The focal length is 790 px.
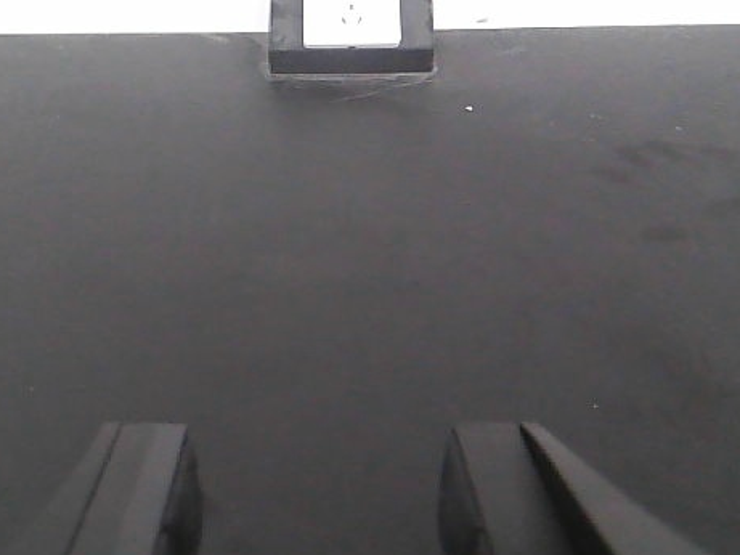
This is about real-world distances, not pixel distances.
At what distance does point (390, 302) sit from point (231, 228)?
13.0 cm

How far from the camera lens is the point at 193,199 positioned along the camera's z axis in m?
0.568

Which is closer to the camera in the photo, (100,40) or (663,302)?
(663,302)

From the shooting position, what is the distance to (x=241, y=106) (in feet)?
2.197

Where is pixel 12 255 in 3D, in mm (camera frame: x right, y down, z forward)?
(-238, -14, 515)

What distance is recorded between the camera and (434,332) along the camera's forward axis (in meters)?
0.472

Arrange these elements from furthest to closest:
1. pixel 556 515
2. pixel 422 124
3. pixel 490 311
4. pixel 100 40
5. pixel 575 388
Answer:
1. pixel 100 40
2. pixel 422 124
3. pixel 490 311
4. pixel 575 388
5. pixel 556 515

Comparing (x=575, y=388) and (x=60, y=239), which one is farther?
(x=60, y=239)

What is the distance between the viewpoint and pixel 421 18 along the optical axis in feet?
2.343

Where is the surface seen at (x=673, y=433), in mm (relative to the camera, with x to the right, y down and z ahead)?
(155, 80, 422)

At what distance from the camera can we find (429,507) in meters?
0.383

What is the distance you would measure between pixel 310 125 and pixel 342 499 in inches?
13.95

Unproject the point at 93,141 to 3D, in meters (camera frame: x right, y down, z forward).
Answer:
(-0.221, -0.109, 0.623)

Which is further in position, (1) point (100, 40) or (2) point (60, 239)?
(1) point (100, 40)

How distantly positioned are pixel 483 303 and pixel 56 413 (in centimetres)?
25.5

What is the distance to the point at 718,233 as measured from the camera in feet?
1.803

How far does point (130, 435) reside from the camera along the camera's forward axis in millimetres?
109

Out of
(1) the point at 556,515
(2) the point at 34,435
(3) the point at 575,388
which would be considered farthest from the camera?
(3) the point at 575,388

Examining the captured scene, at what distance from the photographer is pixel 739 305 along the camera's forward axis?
1.629 feet

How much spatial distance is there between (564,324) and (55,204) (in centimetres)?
35.9

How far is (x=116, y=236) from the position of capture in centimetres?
53.3

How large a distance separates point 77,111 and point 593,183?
0.420m

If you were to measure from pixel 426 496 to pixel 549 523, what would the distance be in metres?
0.302
